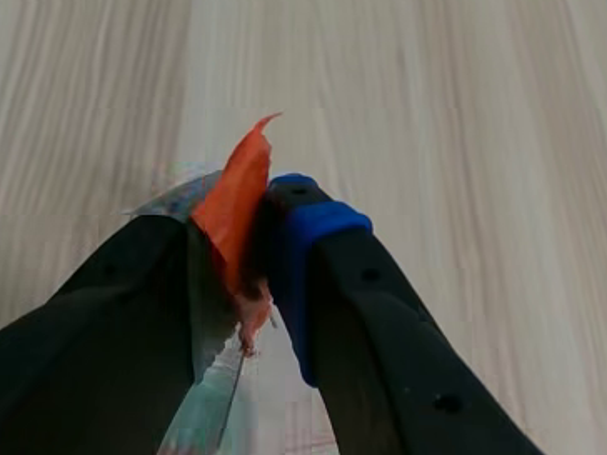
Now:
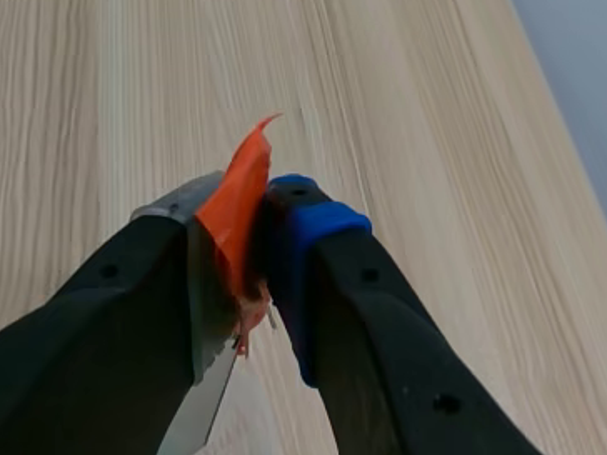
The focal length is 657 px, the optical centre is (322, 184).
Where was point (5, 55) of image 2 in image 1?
out of view
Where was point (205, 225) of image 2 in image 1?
on the gripper
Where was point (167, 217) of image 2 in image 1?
on the gripper
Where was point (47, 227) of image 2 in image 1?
[125, 125]
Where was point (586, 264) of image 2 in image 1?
out of view
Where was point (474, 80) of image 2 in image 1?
[575, 69]
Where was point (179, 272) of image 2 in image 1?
on the gripper
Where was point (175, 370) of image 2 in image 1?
on the gripper
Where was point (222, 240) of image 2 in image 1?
on the gripper
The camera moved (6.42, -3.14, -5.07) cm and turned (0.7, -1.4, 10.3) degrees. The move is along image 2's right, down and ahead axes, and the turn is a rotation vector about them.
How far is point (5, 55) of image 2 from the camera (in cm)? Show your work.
In image 1: out of view, so can't triangulate
Estimated depth ~ 40.5 cm
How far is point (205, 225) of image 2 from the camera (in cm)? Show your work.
In image 1: it moves with the camera, so can't triangulate
Estimated depth ~ 10.6 cm
